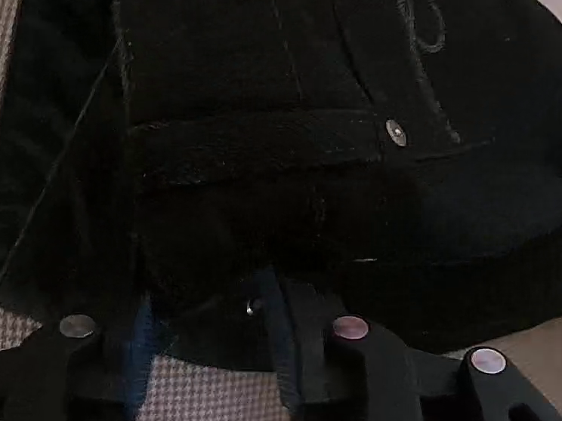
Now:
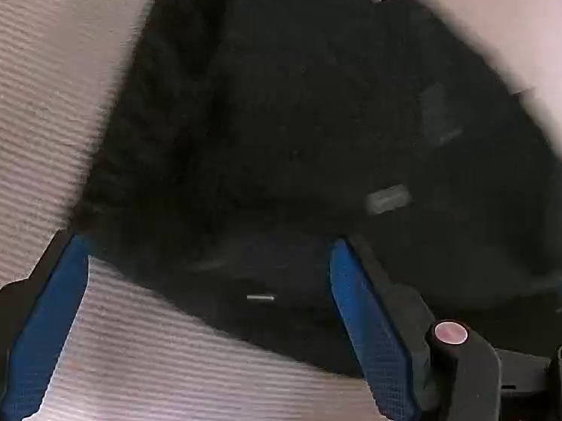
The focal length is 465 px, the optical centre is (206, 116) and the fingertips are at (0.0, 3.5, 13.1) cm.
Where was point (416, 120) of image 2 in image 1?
[391, 33]
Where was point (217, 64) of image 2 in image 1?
[115, 29]
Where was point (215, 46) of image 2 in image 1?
[109, 5]
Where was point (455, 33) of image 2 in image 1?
out of view
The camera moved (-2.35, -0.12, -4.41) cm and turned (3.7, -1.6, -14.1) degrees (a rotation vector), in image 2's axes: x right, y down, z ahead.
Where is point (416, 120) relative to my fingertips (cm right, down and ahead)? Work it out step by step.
In image 1: (391, 33)
Lens distortion: too large to triangulate
Depth ~ 23.4 cm
Right of the camera ~ 11.4 cm
Down from the camera ~ 0.2 cm
From the fingertips = (right, down, depth) - fingertips = (11.4, 0.2, 23.4) - (0.0, 3.5, 13.1) = (11.4, -3.3, 10.3) cm
Between the fingers? no
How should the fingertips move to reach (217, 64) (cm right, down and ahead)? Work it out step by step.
In image 1: (115, 29)
Lens distortion: small
Corrected for the turn = (115, 29) rotated by (-3.7, 1.6, 14.1) degrees = (149, 42)
Shift in x = 149 - 217 = -68 px
Pixels from centre = 149 - 206 = -57 px
Depth = (focal length * move right - pixels from centre * move ahead) / shift = (465 * (-2.35) - (-57) * (-4.41)) / (-68) = (-1092.75 - 251.37) / (-68) = -1344.12 / (-68) = 19.8 cm
Right of the camera = (x - centre x) * depth / focal length = (217 - 206) * 19.8 / 465 = 0.5 cm
Down from the camera = (y - centre y) * depth / focal length = (64 - 116) * 19.8 / 465 = -2.2 cm
From the fingertips = (right, down, depth) - fingertips = (0.5, -2.2, 19.8) - (0.0, 3.5, 13.1) = (0.5, -5.7, 6.7) cm
Between the fingers? no
